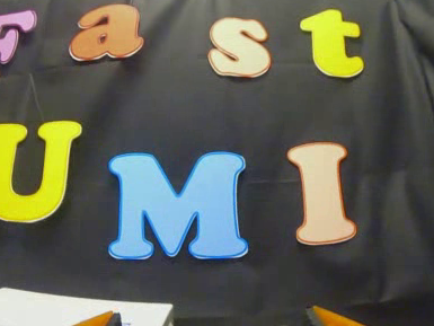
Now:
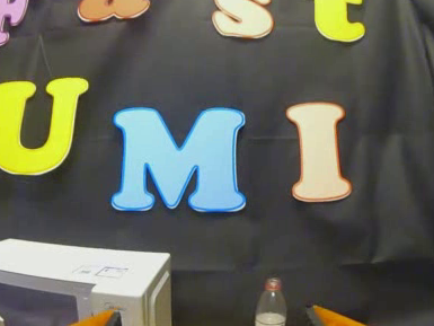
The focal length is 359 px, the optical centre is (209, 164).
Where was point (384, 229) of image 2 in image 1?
[392, 267]
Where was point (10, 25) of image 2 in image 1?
[0, 63]
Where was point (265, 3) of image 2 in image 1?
[262, 40]
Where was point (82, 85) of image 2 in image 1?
[75, 128]
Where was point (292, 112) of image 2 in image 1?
[293, 153]
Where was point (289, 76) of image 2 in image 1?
[288, 115]
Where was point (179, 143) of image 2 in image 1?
[178, 189]
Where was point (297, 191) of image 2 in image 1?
[300, 234]
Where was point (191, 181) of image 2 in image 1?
[191, 228]
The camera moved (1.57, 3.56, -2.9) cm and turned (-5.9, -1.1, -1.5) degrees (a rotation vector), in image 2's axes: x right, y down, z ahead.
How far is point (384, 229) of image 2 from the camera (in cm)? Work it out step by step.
Same point in image 1: (392, 267)
Lens distortion: too large to triangulate
Depth by eye ≈ 82.8 cm
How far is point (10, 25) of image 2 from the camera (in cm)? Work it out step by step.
Same point in image 1: (0, 63)
Lens distortion: too large to triangulate
Depth by eye ≈ 96.9 cm
